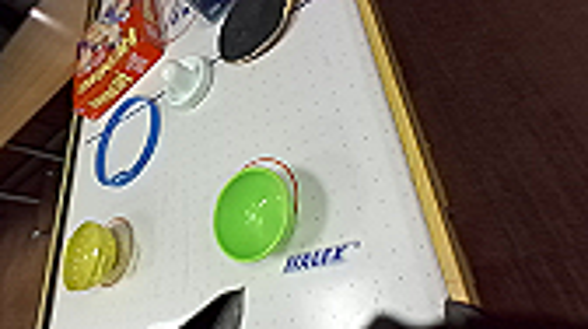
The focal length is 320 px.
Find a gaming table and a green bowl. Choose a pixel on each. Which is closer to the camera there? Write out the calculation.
Gaming table: pixel (351, 159), depth ~ 36.5 cm
Green bowl: pixel (253, 211), depth ~ 41.0 cm
Compare the depths: 36.5 < 41.0
Answer: gaming table
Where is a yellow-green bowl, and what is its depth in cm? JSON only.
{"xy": [89, 253], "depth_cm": 55.1}
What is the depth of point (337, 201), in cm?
35.9
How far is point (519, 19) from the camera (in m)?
1.02
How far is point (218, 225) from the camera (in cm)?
38.5
